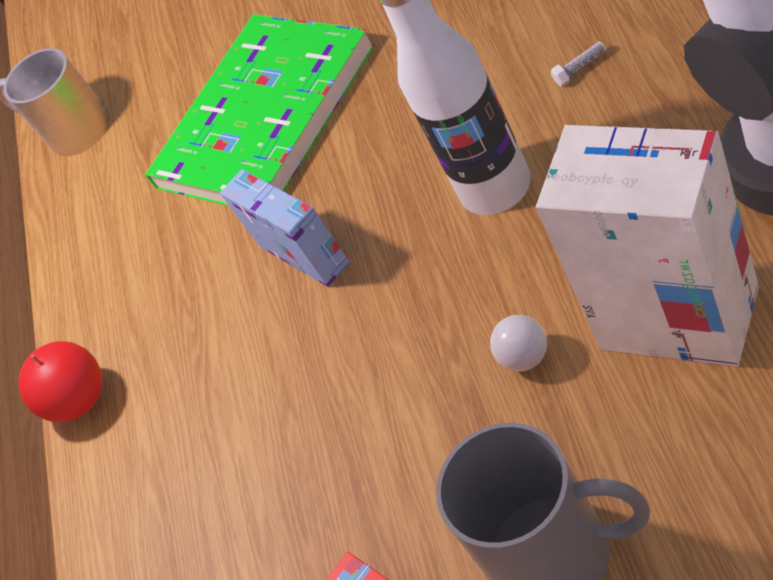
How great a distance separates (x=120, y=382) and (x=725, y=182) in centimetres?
52.2

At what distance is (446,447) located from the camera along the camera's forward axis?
3.046ft

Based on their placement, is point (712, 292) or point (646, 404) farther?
point (646, 404)

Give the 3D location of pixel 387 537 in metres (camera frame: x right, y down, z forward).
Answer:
(0.001, 0.170, 0.905)

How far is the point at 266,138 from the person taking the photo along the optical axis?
114.5cm

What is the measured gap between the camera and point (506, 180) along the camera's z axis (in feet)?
3.31

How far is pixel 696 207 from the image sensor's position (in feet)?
2.49

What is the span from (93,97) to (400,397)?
482 millimetres

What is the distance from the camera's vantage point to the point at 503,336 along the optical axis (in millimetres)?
916

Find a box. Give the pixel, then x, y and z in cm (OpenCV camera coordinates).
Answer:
(651,241), at (15.8, -2.9, 78.7)

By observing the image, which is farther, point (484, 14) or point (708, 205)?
point (484, 14)

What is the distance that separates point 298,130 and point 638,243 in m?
0.42

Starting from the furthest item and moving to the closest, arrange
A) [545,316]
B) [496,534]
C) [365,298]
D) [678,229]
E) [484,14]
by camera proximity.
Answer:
[484,14] > [365,298] > [545,316] > [496,534] > [678,229]

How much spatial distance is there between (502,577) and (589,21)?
0.52 meters

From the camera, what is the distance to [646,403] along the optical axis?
89.0 centimetres

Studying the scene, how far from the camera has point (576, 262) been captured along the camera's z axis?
2.747ft

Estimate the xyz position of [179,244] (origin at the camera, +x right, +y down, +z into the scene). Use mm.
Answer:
(-179, -39, 1142)

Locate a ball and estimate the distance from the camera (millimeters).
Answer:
[518, 342], 911 millimeters

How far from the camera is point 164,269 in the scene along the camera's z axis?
44.53 inches
